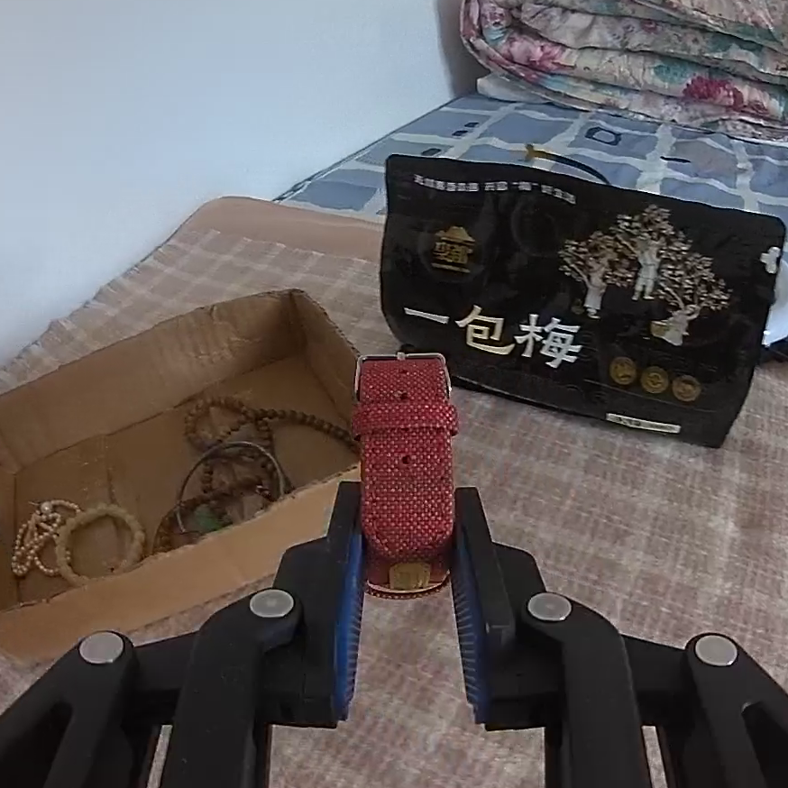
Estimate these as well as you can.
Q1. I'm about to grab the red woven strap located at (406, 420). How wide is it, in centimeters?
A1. 1.8 centimeters.

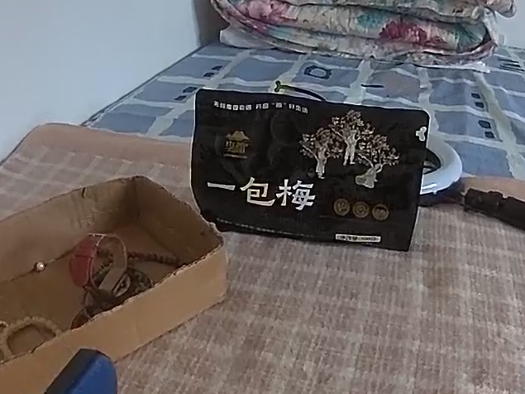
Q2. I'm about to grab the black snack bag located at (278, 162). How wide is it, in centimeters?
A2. 14.5 centimeters.

